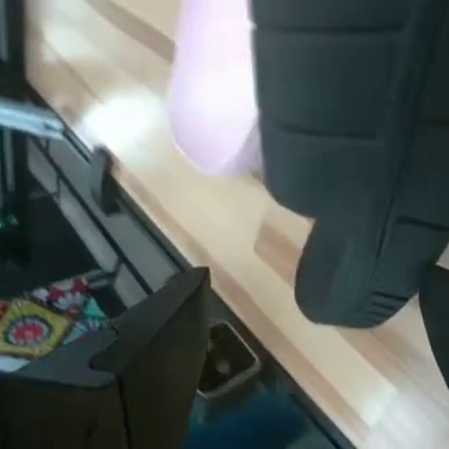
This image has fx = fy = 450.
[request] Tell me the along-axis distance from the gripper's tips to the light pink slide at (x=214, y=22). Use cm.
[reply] 15.2 centimetres
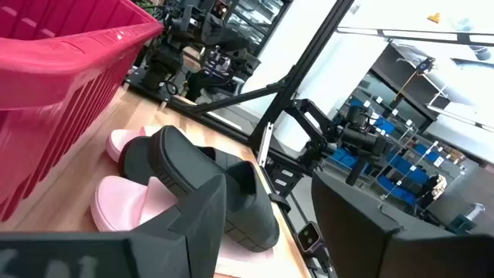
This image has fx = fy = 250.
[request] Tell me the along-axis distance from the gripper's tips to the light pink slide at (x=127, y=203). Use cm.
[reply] 15.7 centimetres
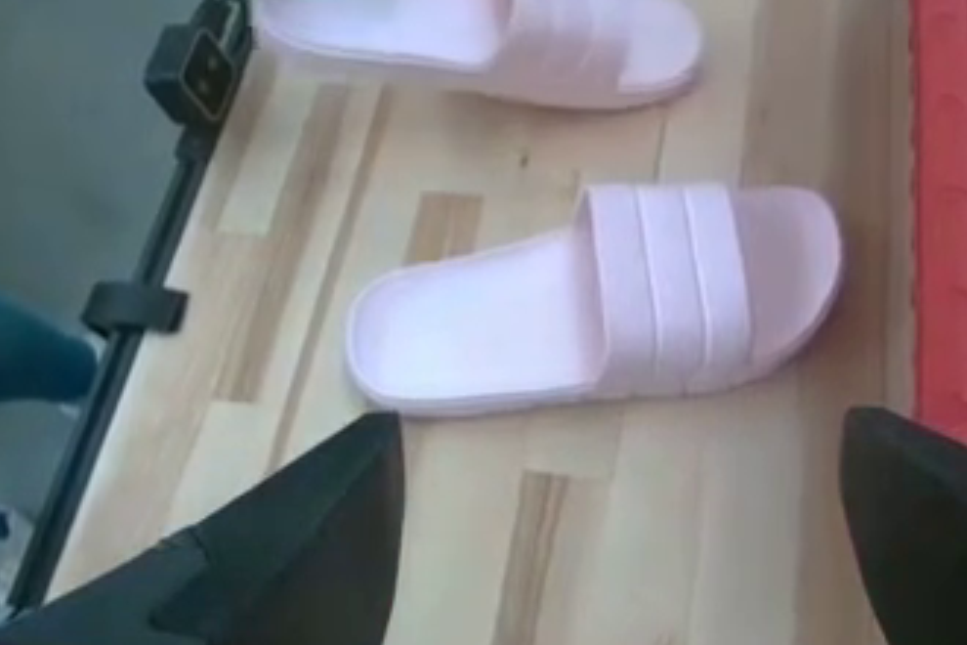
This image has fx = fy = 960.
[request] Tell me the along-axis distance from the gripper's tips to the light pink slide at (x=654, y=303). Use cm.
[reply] 30.6 centimetres
